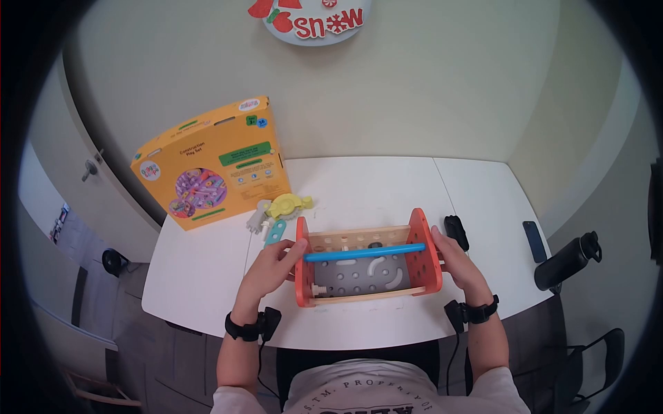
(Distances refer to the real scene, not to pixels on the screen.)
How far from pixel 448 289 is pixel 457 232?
0.172 metres

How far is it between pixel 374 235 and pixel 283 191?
289 mm

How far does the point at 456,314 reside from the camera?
0.336 meters

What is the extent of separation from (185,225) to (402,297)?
2.210ft

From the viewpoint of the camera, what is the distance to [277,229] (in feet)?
1.872

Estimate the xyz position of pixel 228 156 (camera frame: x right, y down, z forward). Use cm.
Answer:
(-27.3, -13.3, 45.2)

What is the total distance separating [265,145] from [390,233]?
1.162ft

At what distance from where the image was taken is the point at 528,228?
55.8 centimetres

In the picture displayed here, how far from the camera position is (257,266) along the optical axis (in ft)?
1.097

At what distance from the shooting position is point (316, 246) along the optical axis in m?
0.479

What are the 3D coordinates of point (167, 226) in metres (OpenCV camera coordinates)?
(-0.622, 0.055, 0.569)

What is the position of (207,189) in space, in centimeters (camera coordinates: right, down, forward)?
(-36.4, -6.0, 49.3)

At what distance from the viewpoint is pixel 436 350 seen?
53.5cm

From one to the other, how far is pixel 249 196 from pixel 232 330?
0.389 meters

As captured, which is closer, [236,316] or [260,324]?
[236,316]

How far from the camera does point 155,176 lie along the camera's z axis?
38.6 cm

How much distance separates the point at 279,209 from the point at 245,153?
0.610 feet

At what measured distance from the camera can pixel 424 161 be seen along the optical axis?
72.2cm

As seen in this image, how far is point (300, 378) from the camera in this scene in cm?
42.6
